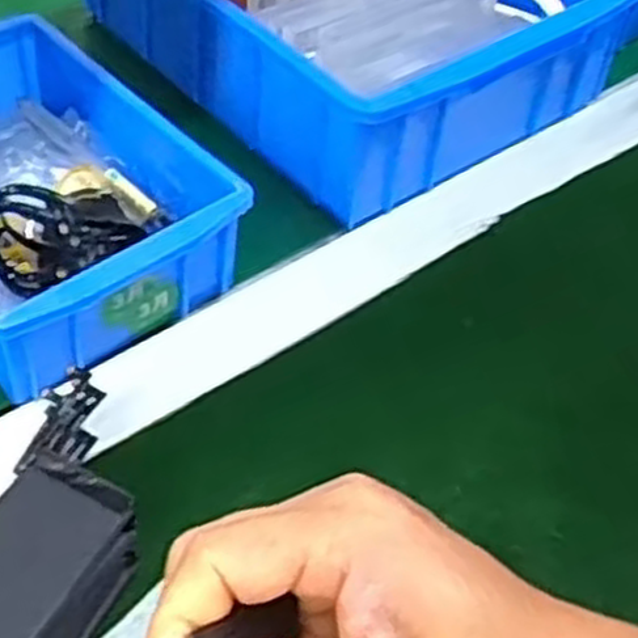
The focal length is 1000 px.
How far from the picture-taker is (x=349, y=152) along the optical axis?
0.481m

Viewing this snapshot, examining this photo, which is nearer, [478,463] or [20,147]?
[478,463]

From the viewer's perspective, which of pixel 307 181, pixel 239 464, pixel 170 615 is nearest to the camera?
pixel 170 615

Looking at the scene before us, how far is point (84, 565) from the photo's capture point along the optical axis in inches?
13.25

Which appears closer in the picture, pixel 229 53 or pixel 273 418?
pixel 273 418

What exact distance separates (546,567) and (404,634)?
0.166 m

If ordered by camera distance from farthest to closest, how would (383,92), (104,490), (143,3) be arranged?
(143,3), (383,92), (104,490)

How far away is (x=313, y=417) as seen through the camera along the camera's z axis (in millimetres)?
432

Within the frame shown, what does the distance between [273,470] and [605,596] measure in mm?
126

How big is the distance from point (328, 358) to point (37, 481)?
0.146 metres

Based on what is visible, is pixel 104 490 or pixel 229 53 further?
pixel 229 53

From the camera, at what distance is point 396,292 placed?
0.480 m

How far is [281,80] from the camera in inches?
19.67

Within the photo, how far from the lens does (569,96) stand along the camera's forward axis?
571 millimetres

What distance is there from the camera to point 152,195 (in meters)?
0.501

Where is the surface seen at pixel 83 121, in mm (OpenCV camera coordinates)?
(-127, -107, 521)

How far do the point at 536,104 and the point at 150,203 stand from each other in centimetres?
22.1

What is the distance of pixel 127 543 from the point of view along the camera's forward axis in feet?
1.156

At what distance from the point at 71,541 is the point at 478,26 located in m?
0.343

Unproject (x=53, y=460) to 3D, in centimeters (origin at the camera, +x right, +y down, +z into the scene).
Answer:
(-9.7, 5.2, 36.3)

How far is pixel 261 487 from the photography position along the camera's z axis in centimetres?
40.6

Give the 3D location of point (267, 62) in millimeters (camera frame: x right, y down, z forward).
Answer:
(-26, -131, 502)

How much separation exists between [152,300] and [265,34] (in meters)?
0.149
